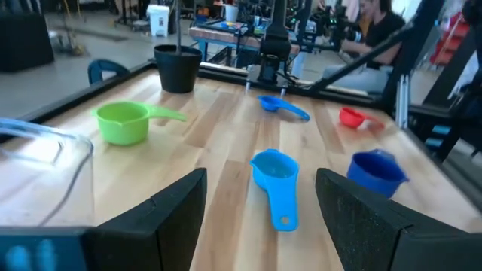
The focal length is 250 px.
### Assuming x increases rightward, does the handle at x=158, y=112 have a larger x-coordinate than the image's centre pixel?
No.

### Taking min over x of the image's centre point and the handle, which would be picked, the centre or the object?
The object.

